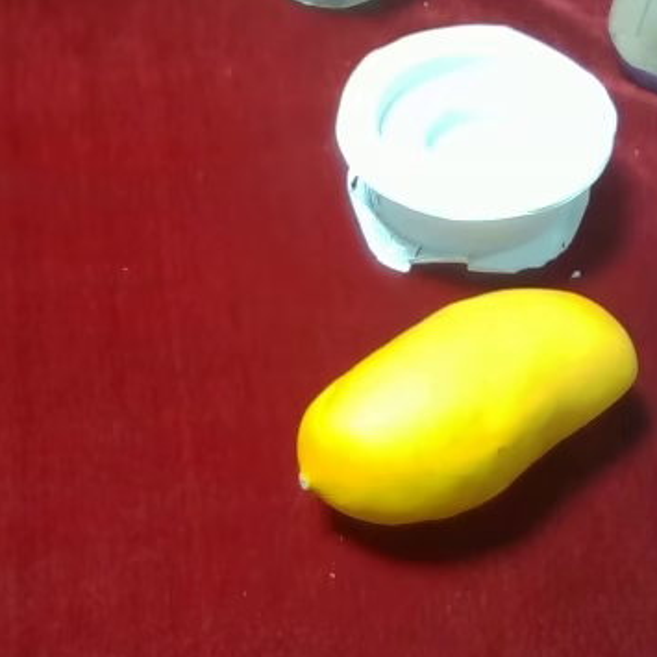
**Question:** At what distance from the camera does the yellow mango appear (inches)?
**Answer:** Relative to the camera, the yellow mango sits at a depth of 13.5 inches.

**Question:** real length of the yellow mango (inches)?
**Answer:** The longest measurement of the yellow mango is around 4.5 inches.

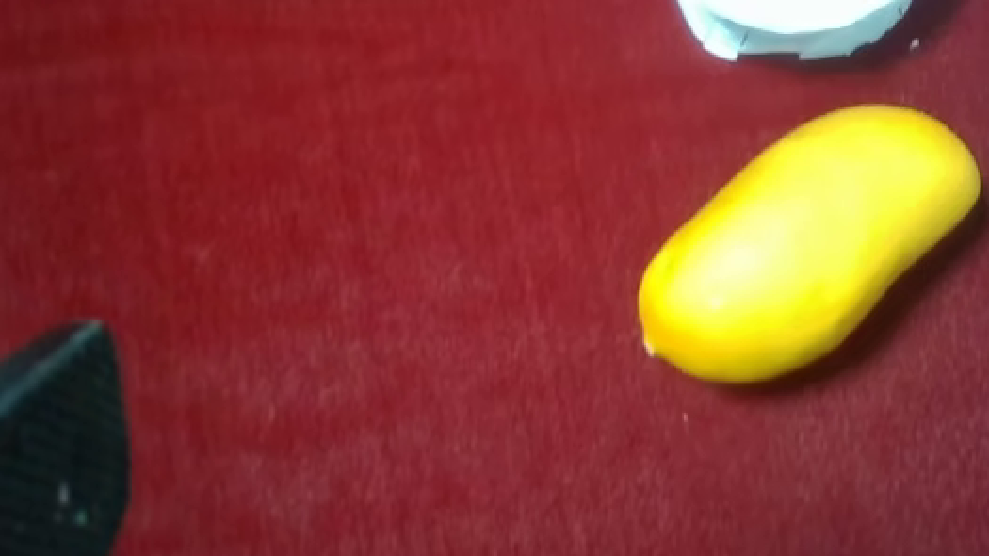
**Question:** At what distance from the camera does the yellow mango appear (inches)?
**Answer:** Relative to the camera, the yellow mango sits at a depth of 13.6 inches.

